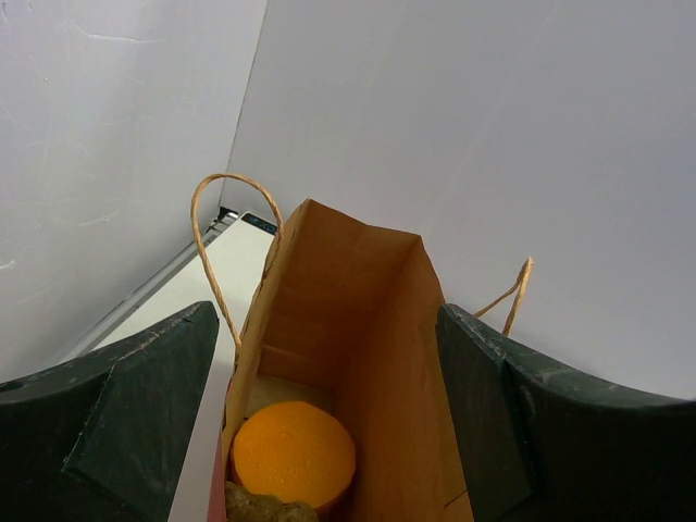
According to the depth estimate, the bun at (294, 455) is 15in from the camera.
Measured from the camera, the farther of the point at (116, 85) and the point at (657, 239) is the point at (657, 239).
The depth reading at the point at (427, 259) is 15in.
